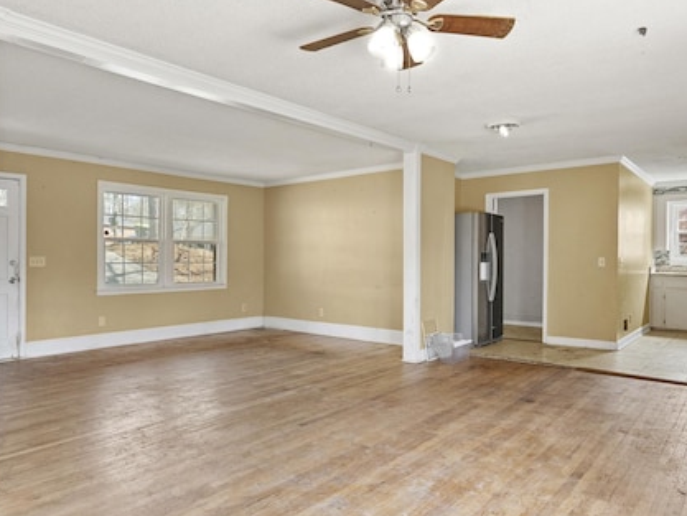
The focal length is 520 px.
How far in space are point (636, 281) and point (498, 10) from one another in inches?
244

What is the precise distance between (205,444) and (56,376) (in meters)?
2.68

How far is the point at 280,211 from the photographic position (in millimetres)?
8724

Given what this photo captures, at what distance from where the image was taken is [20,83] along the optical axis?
3.93 metres

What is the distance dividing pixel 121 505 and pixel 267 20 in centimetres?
261

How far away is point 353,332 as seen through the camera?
7.73 metres

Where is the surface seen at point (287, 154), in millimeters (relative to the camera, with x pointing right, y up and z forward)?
(-701, 1311, 6586)

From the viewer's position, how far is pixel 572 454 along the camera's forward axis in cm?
320

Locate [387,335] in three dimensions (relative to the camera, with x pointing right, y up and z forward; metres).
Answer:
(0.63, -1.08, 7.34)

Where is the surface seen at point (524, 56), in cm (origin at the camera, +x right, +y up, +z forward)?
(116, 129, 332)

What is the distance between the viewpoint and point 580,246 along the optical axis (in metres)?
6.87

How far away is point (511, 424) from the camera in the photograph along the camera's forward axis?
375cm

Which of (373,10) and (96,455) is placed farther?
(96,455)

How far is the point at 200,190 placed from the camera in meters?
7.97

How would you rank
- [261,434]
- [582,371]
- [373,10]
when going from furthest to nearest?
1. [582,371]
2. [261,434]
3. [373,10]

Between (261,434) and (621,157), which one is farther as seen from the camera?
(621,157)

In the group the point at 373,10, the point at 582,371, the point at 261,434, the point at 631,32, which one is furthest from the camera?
the point at 582,371

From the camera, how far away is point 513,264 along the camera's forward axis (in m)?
9.30

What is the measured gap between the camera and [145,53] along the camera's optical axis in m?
3.34

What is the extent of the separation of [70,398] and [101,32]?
3004mm

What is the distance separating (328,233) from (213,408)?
4276 mm

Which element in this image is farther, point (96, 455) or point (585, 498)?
point (96, 455)

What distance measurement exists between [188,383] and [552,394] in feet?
10.9
